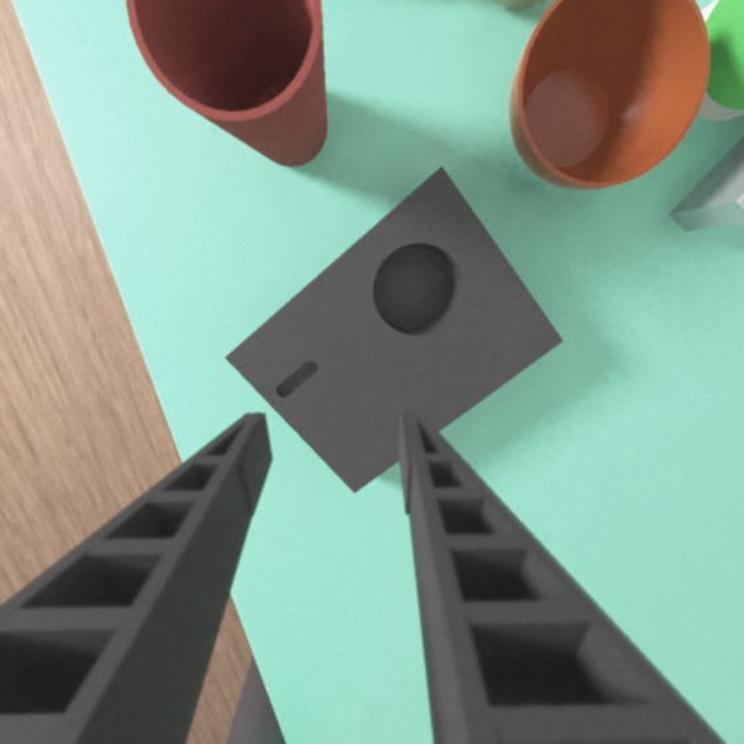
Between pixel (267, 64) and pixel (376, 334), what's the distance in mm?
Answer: 156
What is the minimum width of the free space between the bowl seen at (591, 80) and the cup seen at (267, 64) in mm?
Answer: 93
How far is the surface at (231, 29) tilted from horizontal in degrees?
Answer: 84
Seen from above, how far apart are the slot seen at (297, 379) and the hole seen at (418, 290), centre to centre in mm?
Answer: 93
